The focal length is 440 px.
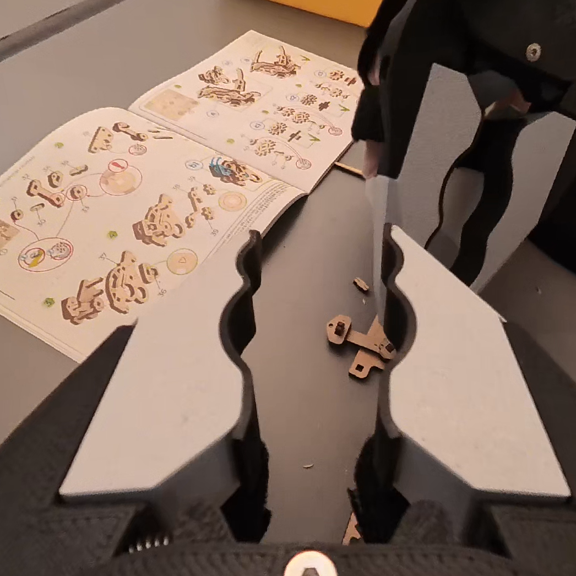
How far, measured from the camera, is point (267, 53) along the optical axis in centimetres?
36.6

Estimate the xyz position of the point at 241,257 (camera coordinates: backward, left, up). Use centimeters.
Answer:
(-11.8, 1.1, 0.8)

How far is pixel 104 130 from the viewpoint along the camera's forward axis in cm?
27.0

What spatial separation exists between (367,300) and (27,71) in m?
0.291

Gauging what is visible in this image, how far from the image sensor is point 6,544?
6.2 centimetres

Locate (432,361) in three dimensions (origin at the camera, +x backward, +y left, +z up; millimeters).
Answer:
(-83, -28, -14)

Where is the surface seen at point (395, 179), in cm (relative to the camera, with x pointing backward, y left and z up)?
(-15.6, -3.9, 4.0)

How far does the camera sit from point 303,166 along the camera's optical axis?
0.283m

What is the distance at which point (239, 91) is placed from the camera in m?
0.330

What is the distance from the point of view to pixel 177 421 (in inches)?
2.98

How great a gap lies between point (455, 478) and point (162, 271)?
186 mm

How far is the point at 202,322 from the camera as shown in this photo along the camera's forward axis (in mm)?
97

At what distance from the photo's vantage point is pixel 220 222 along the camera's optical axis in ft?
0.777

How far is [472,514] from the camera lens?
2.45 inches
